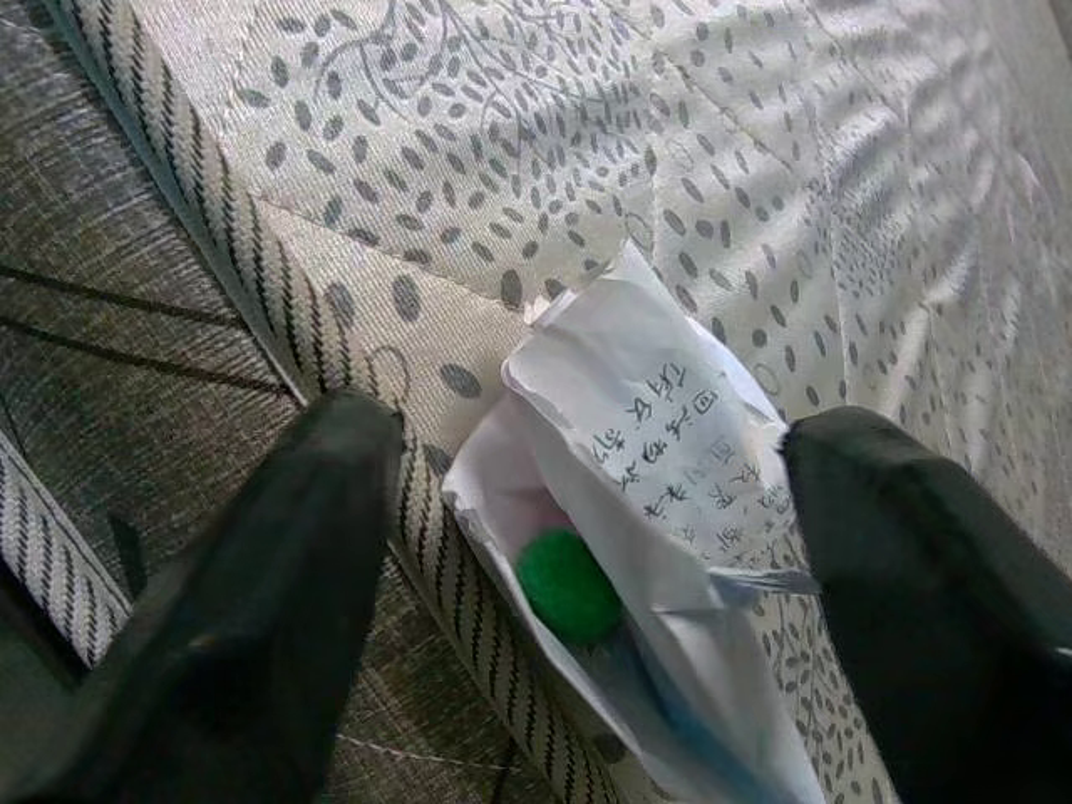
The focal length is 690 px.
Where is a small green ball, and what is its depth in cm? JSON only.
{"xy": [566, 583], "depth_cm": 10.2}
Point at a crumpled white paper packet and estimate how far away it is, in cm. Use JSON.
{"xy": [645, 503], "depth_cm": 10.3}
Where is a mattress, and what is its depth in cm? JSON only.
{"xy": [803, 185], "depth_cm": 21.4}
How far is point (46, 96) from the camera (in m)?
0.097
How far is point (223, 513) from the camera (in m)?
0.066
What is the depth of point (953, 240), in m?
0.323
